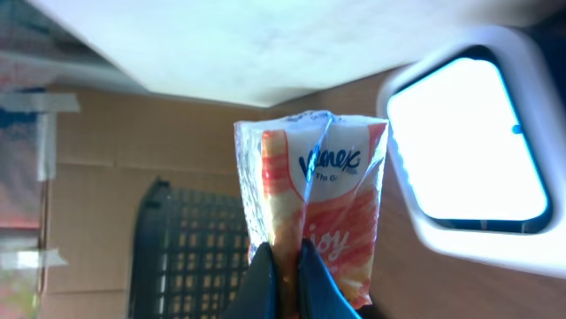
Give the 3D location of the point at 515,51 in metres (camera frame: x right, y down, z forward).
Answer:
(0.088, -0.040, 0.107)

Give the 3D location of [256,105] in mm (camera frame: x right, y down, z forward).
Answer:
(-78, -167, 916)

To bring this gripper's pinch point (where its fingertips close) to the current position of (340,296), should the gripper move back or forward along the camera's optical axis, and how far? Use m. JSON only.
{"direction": "back", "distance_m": 0.035}

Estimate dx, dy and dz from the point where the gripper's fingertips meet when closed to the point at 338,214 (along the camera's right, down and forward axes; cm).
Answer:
(2.0, -1.6, 0.3)

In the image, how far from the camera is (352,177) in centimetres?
9.7

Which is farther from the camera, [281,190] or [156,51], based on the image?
[156,51]

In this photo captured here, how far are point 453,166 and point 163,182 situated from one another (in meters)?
0.55

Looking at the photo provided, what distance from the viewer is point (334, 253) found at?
0.328 ft

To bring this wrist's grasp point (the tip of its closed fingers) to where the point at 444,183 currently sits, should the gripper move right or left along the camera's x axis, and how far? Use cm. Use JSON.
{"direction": "right", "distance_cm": 8.3}

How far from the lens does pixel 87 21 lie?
0.28 m

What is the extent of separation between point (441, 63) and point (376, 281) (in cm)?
25.2

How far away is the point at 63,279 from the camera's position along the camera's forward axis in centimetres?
82.0

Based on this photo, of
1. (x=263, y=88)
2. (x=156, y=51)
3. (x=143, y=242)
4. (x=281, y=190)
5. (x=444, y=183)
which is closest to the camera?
(x=281, y=190)

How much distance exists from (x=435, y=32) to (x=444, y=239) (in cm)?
15.6

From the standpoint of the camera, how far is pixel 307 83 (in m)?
0.47

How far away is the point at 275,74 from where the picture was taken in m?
0.44

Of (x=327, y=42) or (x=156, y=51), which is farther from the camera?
(x=156, y=51)

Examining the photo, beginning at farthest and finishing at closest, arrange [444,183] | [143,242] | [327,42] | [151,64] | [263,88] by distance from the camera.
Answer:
[263,88] → [151,64] → [143,242] → [327,42] → [444,183]

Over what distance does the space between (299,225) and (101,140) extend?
2.939 feet

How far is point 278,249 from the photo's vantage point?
83 mm

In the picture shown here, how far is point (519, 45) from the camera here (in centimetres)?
10.6

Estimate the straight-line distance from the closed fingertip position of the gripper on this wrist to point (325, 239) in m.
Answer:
0.02

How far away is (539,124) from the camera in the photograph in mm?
104

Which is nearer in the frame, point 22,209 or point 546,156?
point 546,156

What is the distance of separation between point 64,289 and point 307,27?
100.1 centimetres

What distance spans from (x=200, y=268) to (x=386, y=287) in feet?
0.99

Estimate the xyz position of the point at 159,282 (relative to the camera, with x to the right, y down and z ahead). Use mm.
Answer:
(-188, 193, 444)
